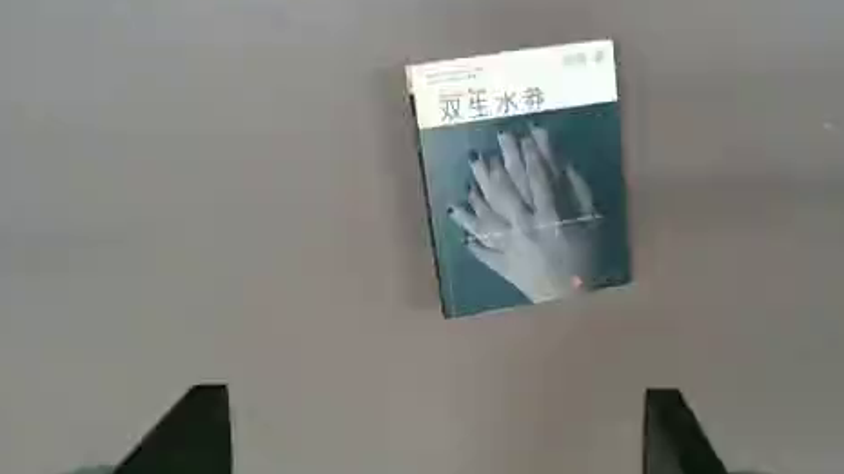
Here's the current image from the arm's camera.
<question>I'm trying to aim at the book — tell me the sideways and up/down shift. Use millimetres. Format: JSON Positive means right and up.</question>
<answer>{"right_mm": 36, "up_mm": 2}</answer>
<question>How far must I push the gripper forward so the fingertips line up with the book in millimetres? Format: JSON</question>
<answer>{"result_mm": 420}</answer>
